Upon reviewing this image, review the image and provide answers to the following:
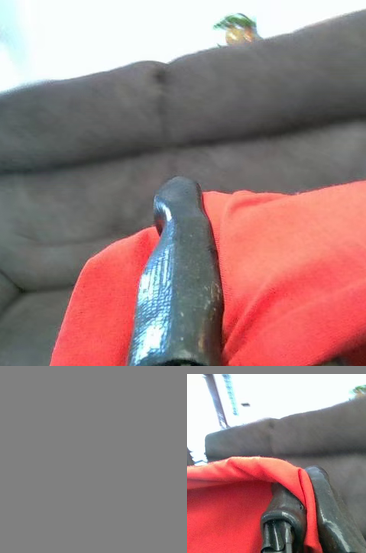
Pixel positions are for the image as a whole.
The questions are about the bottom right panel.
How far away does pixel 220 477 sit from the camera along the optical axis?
75 millimetres

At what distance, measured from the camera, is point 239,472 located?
7.2 cm

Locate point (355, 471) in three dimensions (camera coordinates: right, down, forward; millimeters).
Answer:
(286, 27, 556)

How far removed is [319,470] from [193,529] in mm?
111

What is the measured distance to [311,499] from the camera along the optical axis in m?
0.058

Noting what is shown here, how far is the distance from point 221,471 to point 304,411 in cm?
70.8

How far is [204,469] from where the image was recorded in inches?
3.09

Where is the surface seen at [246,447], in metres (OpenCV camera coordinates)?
(-0.173, -0.089, 0.876)

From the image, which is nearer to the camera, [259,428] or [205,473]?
[205,473]

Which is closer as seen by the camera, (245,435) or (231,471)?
(231,471)

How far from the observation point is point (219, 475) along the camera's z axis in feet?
0.246

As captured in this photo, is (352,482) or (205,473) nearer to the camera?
(205,473)

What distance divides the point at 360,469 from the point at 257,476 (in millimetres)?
569

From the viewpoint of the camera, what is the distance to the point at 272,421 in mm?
833

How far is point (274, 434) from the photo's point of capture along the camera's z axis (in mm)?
787

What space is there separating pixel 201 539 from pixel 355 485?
55.1 cm

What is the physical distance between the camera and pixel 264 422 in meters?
0.848
